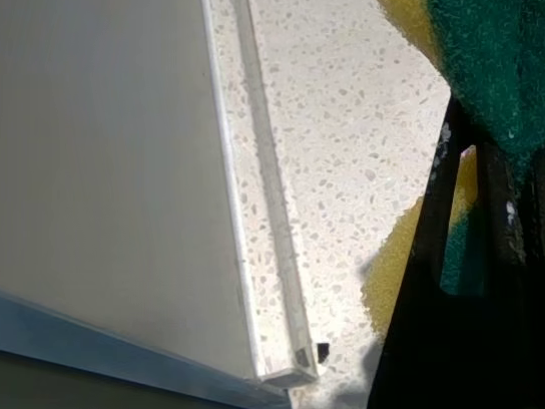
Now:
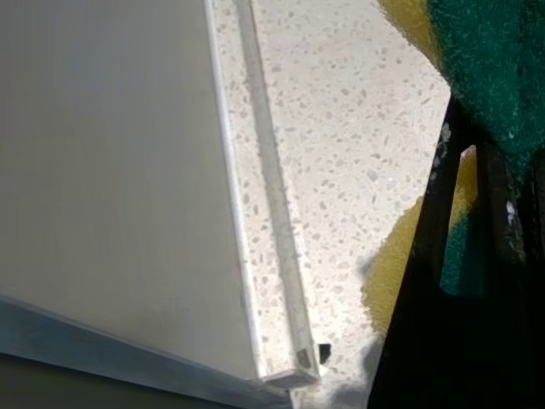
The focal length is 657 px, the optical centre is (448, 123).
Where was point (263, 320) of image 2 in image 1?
[262, 319]
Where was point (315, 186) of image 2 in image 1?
[313, 187]
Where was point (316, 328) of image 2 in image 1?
[314, 327]
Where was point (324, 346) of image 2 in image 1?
[322, 345]
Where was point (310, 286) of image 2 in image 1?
[308, 285]
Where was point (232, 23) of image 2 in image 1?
[230, 24]
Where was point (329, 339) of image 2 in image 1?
[327, 338]
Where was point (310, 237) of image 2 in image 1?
[308, 236]
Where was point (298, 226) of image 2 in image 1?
[296, 225]
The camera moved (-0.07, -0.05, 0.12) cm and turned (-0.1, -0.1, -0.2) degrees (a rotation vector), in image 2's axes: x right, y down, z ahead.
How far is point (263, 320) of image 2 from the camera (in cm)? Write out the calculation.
In image 1: (262, 319)
Lens distortion: small
Corrected for the turn = (262, 319) rotated by (0.1, 0.1, 0.2) degrees = (263, 317)
Disparity in y = 317 − 320 = -3 px, too small to triangulate
Depth by eye ≈ 28.7 cm
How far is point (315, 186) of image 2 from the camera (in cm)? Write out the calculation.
In image 1: (313, 187)
Lens distortion: small
Corrected for the turn = (313, 187) rotated by (0.1, 0.1, 0.2) degrees = (314, 185)
Disparity in x = 314 − 315 = -1 px, too small to triangulate
Depth by eye ≈ 33.2 cm
